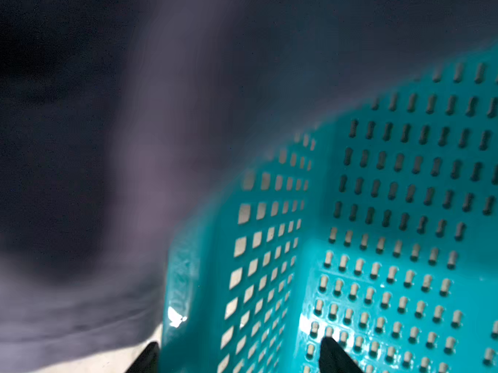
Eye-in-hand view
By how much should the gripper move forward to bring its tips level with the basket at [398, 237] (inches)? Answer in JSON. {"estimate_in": 2.6}
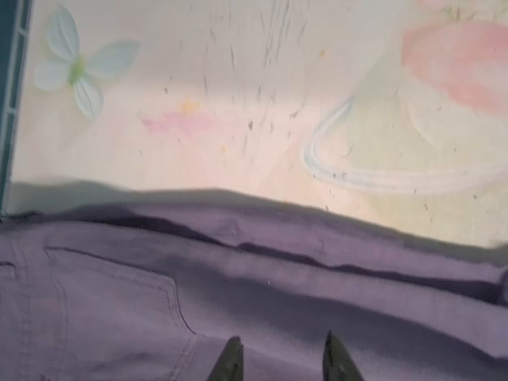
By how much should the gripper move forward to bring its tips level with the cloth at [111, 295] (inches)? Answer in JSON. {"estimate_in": 4.8}
